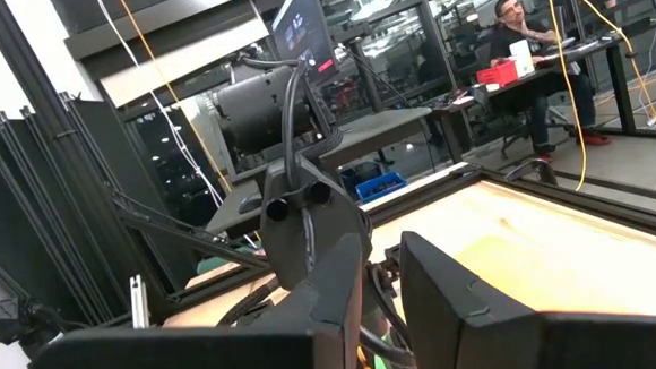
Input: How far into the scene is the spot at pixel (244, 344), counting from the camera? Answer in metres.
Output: Approx. 0.034 m.
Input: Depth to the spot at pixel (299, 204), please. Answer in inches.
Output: Approx. 8.2 in.
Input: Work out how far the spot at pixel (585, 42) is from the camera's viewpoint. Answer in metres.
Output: Approx. 2.474 m.
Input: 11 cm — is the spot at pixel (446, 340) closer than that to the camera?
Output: Yes.
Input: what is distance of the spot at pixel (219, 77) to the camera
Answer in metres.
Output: Approx. 3.521 m.
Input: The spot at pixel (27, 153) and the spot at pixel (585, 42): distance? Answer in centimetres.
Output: Approx. 388.2 cm.
